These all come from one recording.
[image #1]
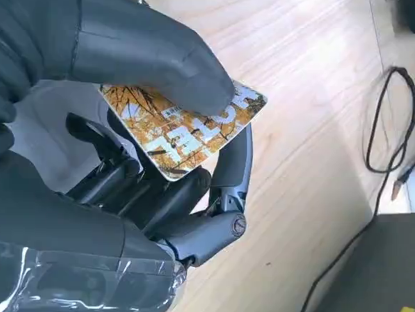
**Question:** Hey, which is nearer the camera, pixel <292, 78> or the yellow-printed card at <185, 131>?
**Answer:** The yellow-printed card at <185, 131>.

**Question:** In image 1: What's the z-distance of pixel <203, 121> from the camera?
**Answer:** 5.0 inches.

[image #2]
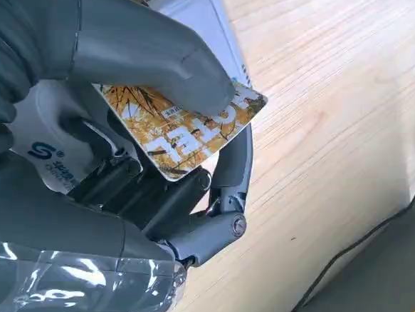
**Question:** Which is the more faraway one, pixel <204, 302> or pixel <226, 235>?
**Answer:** Pixel <204, 302>.

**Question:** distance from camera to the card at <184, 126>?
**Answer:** 4.8 inches.

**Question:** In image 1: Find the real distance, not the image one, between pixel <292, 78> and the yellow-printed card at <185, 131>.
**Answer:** 8.9 inches.

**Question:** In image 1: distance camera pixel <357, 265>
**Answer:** 14.8 inches.

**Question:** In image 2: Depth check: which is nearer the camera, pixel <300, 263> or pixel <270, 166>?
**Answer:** Pixel <270, 166>.

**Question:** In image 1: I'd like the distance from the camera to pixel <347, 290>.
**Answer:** 14.0 inches.

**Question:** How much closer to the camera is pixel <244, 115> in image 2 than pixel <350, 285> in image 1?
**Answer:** 8.8 inches.

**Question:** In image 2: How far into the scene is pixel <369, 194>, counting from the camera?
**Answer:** 14.1 inches.

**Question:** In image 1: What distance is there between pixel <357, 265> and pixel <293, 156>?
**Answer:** 6.9 inches.

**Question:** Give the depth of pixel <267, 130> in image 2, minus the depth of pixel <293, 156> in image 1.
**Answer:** -3.0 inches.

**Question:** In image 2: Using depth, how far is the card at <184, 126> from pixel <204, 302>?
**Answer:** 8.7 inches.

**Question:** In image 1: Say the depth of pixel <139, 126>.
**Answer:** 4.6 inches.

